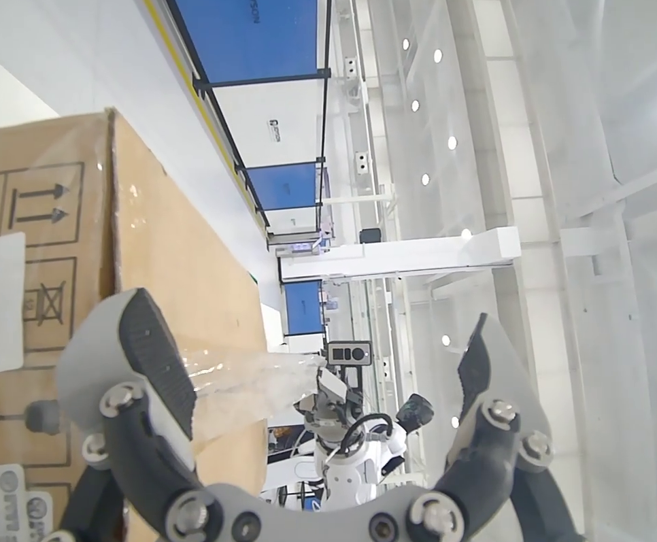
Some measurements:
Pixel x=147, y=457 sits 0.06m from the camera.
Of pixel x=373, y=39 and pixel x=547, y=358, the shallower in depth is pixel x=547, y=358.
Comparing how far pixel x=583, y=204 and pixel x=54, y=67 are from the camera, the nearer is pixel x=54, y=67.
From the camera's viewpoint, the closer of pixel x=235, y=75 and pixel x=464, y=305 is pixel x=235, y=75.
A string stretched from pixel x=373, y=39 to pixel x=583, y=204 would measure 5.81m.
